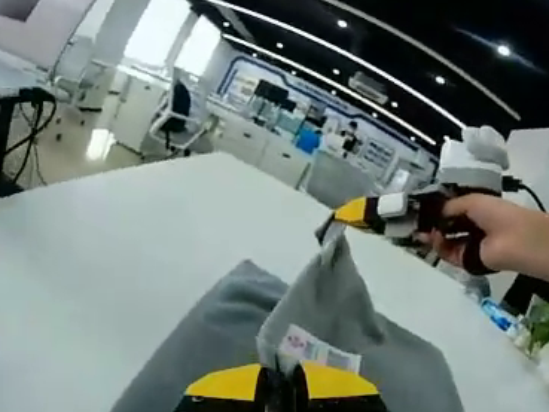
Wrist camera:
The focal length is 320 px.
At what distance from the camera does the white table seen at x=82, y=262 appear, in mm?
276
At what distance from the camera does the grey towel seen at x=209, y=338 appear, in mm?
274
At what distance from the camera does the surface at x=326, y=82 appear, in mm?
5614
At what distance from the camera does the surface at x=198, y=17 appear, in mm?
5539
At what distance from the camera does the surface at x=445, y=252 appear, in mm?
269
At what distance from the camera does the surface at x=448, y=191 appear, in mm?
264
